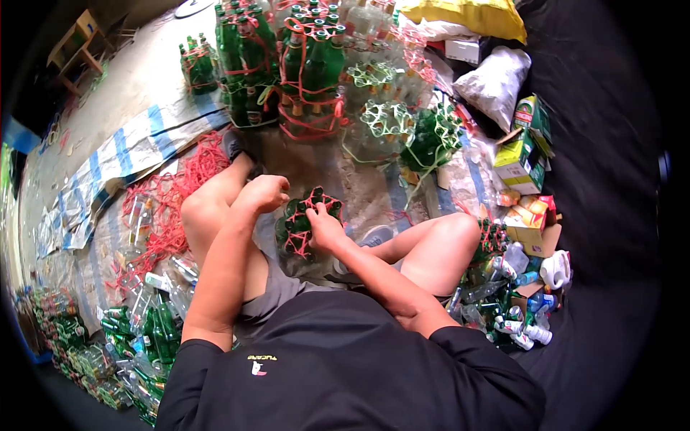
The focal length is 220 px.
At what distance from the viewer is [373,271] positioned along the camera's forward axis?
44.2cm

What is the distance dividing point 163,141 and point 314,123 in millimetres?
759

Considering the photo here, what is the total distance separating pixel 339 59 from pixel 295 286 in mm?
626

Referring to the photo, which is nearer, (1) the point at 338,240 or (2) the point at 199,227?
(2) the point at 199,227

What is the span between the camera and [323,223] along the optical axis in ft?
1.876

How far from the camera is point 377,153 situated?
0.852 m

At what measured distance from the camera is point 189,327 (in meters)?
0.263

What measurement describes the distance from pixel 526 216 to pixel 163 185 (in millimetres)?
1794

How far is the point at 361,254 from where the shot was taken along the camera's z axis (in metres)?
0.483

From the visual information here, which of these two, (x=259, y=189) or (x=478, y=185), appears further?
(x=478, y=185)

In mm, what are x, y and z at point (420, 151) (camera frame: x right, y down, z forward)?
(358, -231, 867)

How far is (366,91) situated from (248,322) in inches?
34.59

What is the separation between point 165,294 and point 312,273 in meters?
0.697

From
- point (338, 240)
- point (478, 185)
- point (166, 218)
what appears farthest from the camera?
point (478, 185)

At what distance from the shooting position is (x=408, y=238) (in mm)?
584

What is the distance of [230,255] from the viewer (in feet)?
1.115

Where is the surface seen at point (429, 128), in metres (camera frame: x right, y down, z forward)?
(0.390, -0.322, 0.817)

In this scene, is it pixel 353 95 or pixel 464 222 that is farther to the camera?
pixel 353 95

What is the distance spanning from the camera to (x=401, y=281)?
407 millimetres

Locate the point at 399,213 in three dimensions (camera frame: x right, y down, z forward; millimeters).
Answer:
(284, 32, 956)

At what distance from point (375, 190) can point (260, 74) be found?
0.656 meters

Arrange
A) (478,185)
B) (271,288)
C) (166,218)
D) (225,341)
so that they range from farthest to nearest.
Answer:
(478,185), (166,218), (271,288), (225,341)

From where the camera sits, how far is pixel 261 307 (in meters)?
0.402
